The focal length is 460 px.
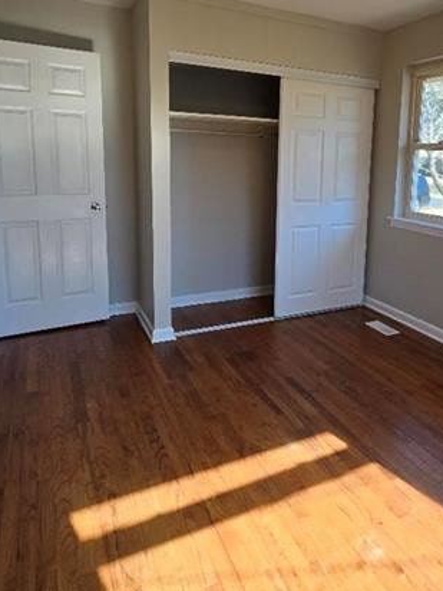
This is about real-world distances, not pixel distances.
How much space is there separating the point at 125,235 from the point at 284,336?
155 centimetres

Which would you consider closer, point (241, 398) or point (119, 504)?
point (119, 504)

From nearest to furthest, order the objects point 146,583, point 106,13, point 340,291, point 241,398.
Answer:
point 146,583 → point 241,398 → point 106,13 → point 340,291

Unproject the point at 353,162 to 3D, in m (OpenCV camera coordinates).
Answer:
(1.14, -1.15, 3.70)

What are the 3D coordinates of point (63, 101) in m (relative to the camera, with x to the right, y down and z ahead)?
(-1.10, -1.40, 3.28)

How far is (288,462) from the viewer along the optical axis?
2.18 m

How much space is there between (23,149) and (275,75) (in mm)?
1873

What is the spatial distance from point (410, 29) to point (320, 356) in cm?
260

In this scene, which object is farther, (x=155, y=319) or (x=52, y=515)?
(x=155, y=319)

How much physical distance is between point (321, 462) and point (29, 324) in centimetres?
243

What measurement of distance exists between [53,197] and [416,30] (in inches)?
118

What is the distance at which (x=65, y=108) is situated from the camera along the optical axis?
3299mm

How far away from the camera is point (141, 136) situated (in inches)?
135

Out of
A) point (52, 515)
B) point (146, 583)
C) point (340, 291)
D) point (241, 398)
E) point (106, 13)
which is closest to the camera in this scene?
point (146, 583)

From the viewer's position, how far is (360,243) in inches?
156

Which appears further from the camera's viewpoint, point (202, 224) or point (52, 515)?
point (202, 224)

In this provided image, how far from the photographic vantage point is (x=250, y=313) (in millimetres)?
4044

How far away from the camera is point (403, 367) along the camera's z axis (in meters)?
2.96

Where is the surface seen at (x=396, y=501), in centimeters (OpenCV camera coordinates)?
(72, 82, 190)

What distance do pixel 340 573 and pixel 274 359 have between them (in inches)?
64.4

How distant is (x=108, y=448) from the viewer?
236cm

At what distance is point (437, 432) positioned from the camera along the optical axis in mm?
2302

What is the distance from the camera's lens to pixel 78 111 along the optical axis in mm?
3335
